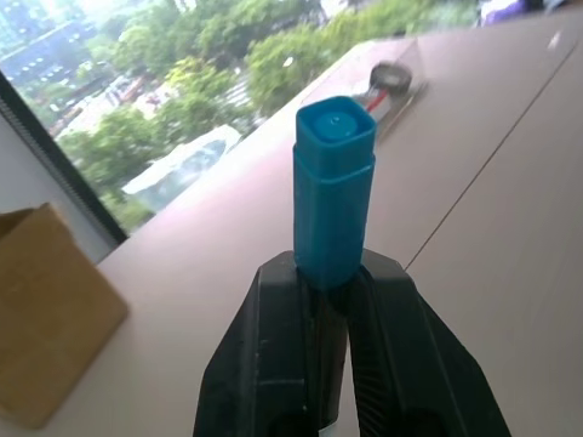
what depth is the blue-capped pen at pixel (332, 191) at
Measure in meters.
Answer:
0.073m.
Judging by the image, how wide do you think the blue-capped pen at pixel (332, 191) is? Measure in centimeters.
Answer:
1.2cm.
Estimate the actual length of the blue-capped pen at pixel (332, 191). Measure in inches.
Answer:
1.3in.
